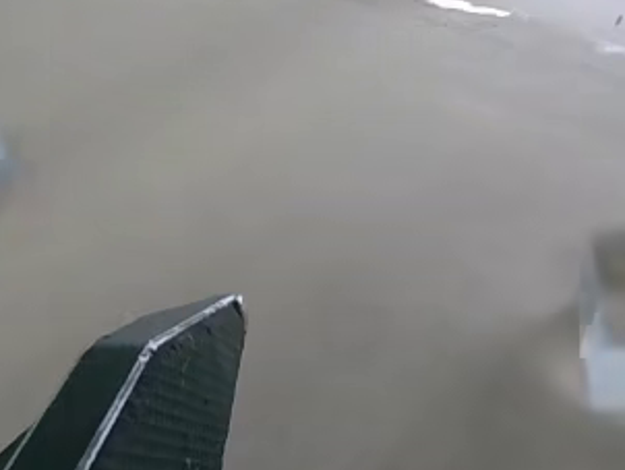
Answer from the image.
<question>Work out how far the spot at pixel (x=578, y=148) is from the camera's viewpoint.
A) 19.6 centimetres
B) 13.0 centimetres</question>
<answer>A</answer>
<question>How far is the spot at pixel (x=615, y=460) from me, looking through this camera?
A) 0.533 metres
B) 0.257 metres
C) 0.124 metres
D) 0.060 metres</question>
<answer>C</answer>
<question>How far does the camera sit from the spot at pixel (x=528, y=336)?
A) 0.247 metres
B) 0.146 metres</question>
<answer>B</answer>
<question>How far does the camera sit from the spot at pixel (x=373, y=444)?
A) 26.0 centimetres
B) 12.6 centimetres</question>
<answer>B</answer>
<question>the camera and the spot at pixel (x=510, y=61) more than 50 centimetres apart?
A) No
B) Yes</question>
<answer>A</answer>
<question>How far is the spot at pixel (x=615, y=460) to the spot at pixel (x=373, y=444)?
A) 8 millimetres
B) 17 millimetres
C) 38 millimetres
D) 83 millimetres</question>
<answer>C</answer>
